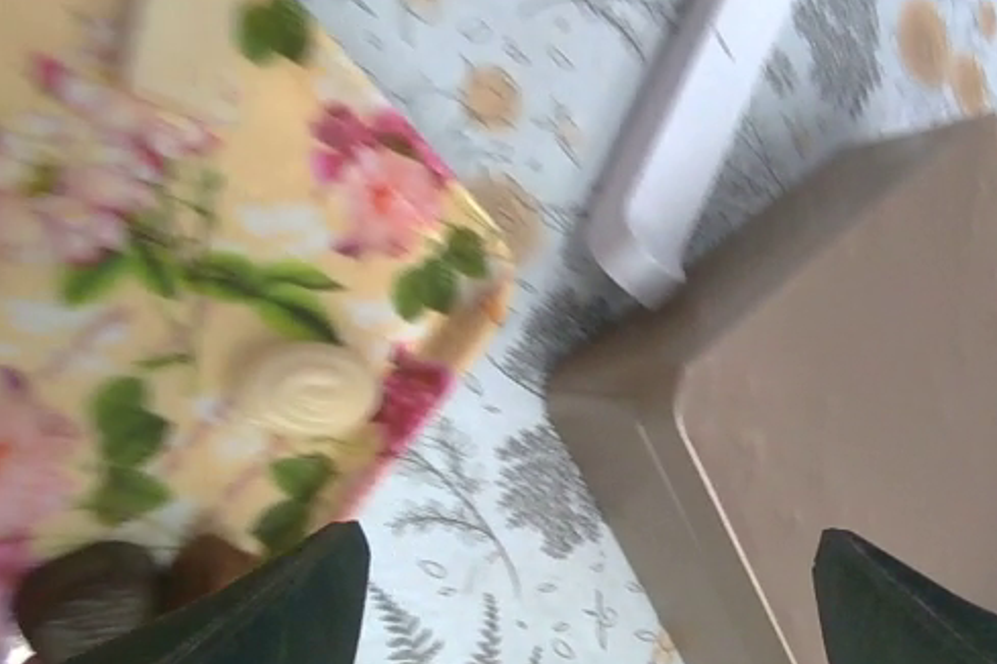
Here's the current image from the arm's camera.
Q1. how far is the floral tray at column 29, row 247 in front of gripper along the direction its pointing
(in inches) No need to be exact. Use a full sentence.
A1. Moving straight along its axis, the tool tip reaches the level of the floral tray at column 29, row 247 after 3 inches.

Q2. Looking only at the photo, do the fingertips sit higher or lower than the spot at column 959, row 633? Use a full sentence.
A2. In the photo, the fingertips appear higher than the spot at column 959, row 633.

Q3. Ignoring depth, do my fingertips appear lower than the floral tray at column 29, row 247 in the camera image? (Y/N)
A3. Y.

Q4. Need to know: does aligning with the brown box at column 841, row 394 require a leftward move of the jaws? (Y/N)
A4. N

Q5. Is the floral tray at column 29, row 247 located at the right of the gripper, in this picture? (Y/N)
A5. N

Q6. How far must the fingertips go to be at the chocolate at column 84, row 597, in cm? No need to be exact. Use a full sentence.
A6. Distance from the claw tips to the chocolate at column 84, row 597 is estimated at 13 centimetres.

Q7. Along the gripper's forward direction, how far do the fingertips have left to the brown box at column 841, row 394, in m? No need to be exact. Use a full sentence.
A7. The approach-axis offset between the TCP and the brown box at column 841, row 394 is 0.11 metres.

